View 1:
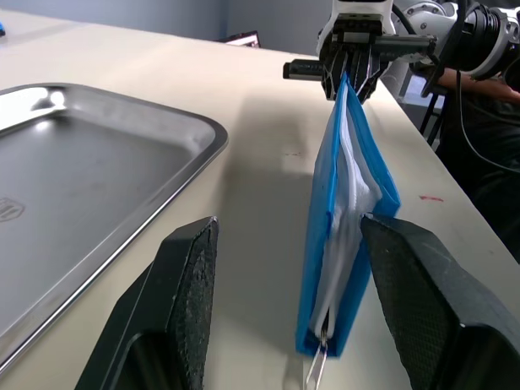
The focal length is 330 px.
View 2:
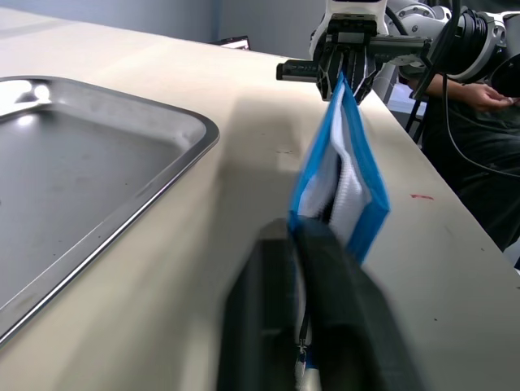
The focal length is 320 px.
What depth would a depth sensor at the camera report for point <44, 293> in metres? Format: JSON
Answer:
{"estimate_m": 0.124}
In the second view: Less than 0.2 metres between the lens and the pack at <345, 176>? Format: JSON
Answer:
{"estimate": true}
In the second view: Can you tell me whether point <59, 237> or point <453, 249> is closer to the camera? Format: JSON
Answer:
{"estimate": "point <59, 237>"}
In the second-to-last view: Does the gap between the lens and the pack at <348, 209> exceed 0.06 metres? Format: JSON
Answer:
{"estimate": true}
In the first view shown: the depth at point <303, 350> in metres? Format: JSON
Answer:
{"estimate_m": 0.147}
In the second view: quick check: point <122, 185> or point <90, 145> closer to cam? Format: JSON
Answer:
{"estimate": "point <122, 185>"}
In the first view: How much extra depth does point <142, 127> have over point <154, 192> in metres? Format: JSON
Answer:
{"estimate_m": 0.075}
